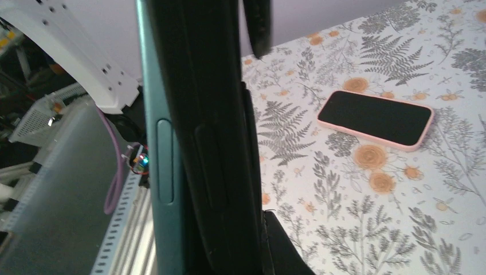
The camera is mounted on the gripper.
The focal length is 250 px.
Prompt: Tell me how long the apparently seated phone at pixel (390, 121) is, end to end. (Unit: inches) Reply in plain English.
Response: Around 5.8 in long.

